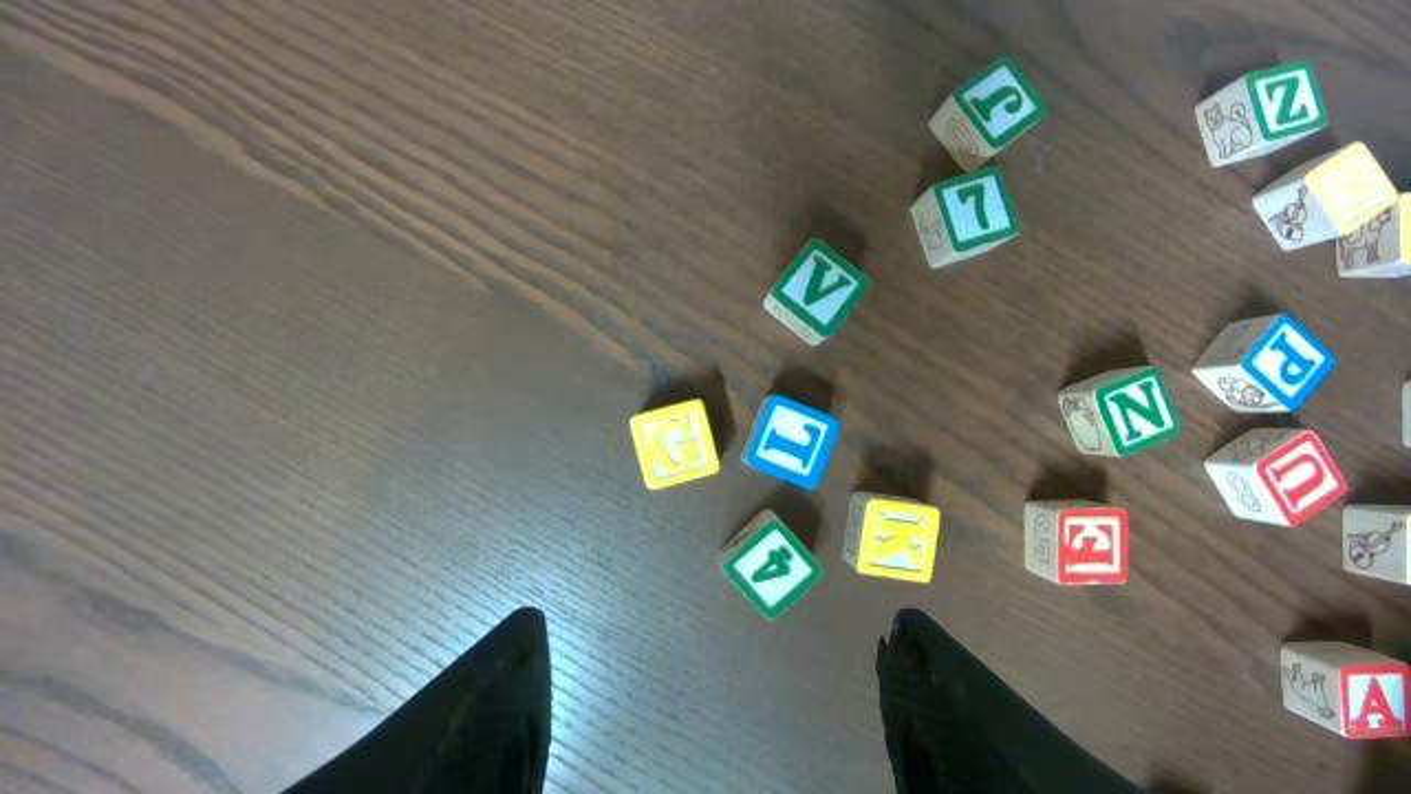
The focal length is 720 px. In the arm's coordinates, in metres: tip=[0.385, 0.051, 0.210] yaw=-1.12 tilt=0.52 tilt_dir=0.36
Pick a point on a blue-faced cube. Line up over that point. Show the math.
Blue-faced cube: at (796, 431)
Going straight down, the gripper lands at: (682, 504)
Offset right in the image ≈ 0.045 m
Offset up in the image ≈ 0.031 m
Image right, in the arm's axes = (cos(yaw), sin(yaw)) = (cos(-1.12), sin(-1.12)) = (0.436, -0.900)
Image up, in the arm's axes = (-sin(yaw), cos(yaw)) = (0.900, 0.436)
Move = offset right · image right + offset up · image up = 0.045 · (0.436, -0.900) + 0.031 · (0.900, 0.436) = (0.048, -0.027) m
Target = tip + move = (0.385, 0.051) + (0.048, -0.027) = (0.433, 0.024) m
Length of the move = √(0.048² + (-0.027)²) = 0.055 m
Lined up already (within 0.02 m)? 0.055 ≥ 0.02, so no
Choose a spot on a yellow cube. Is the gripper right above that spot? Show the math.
Yellow cube: at (677, 459)
Going straight down, the gripper lands at: (682, 504)
Offset right in the image ≈ -0.002 m
Offset up in the image ≈ 0.020 m
Image right, in the arm's axes = (cos(yaw), sin(yaw)) = (cos(-1.12), sin(-1.12)) = (0.436, -0.900)
Image up, in the arm's axes = (-sin(yaw), cos(yaw)) = (0.900, 0.436)
Move = offset right · image right + offset up · image up = -0.002 · (0.436, -0.900) + 0.020 · (0.900, 0.436) = (0.017, 0.011) m
Target = tip + move = (0.385, 0.051) + (0.017, 0.011) = (0.402, 0.062) m
Length of the move = √(0.017² + 0.011²) = 0.02025 m
Lined up (within 0.02 m)? 0.02025 ≥ 0.02, so no
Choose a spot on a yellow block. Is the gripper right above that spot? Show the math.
Yellow block: at (1350, 186)
Going straight down, the gripper lands at: (682, 504)
Offset right in the image ≈ 0.275 m
Offset up in the image ≈ 0.135 m
Image right, in the arm's axes = (cos(yaw), sin(yaw)) = (cos(-1.12), sin(-1.12)) = (0.436, -0.900)
Image up, in the arm's axes = (-sin(yaw), cos(yaw)) = (0.900, 0.436)
Move = offset right · image right + offset up · image up = 0.275 · (0.436, -0.900) + 0.135 · (0.900, 0.436) = (0.241, -0.189) m
Target = tip + move = (0.385, 0.051) + (0.241, -0.189) = (0.626, -0.138) m
Length of the move = √(0.241² + (-0.189)²) = 0.306 m
Lined up (within 0.02 m)? 0.306 ≥ 0.02, so no
